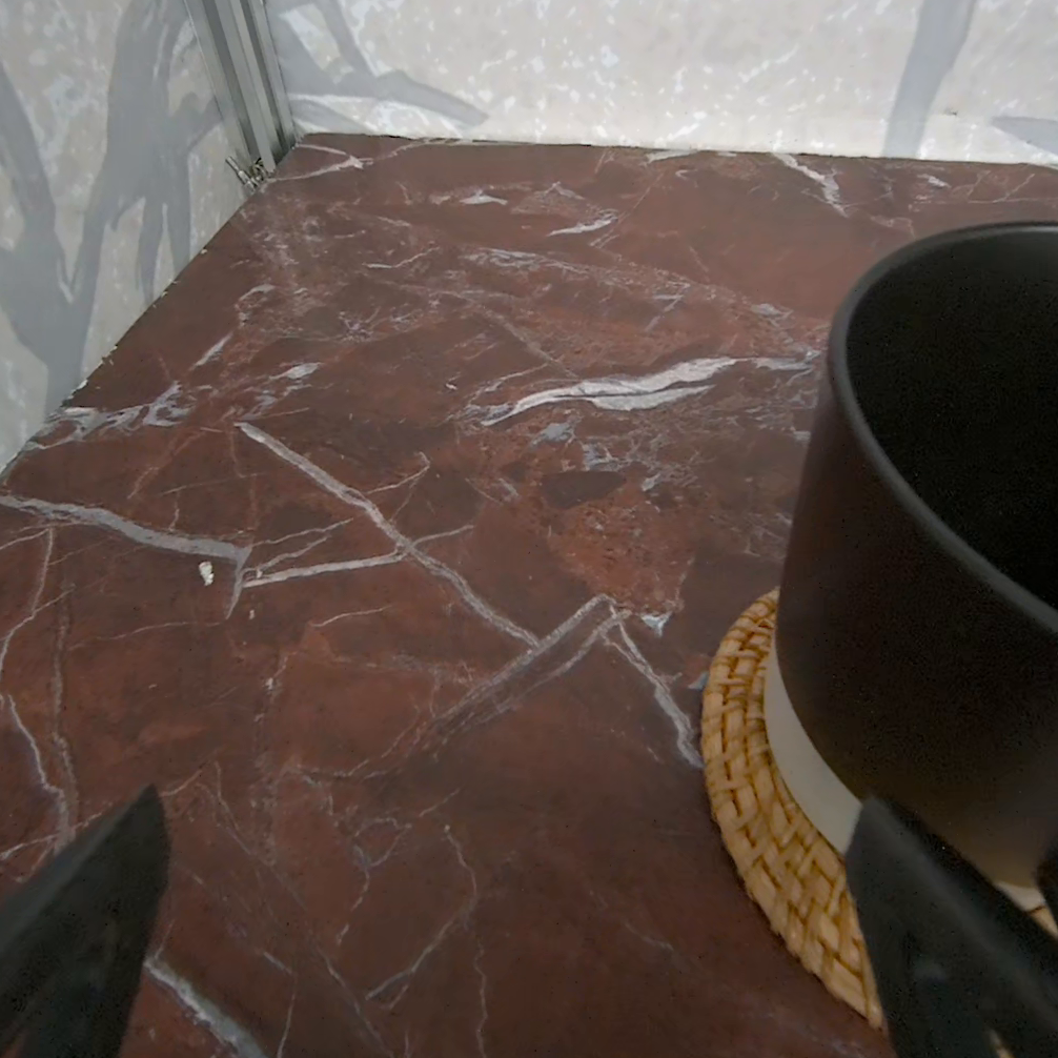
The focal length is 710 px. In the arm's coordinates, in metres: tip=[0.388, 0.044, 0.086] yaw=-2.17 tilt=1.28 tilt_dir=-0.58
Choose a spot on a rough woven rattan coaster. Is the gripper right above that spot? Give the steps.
Rough woven rattan coaster: at (793, 870)
Spot straight below the gripper: (527, 989)
Error right in the picture ~ 0.058 m
Error up in the picture ~ 0.018 m
Picture right, in the arm's axes = (cos(yaw), sin(yaw)) = (cos(-2.17), sin(-2.17)) = (-0.564, -0.826)
Picture up, in the arm's axes = (-sin(yaw), cos(yaw)) = (0.826, -0.564)
Move = error right * picture right + error up * picture up = 0.058 * (-0.564, -0.826) + 0.018 * (0.826, -0.564) = (-0.018, -0.058) m
Target = tip + move = (0.388, 0.044) + (-0.018, -0.058) = (0.370, -0.014) m
Length of the move = sqrt((-0.018)**2 + (-0.058)**2) = 0.061 m
Lined up (within 0.02 m)? 0.061 >= 0.02, so no
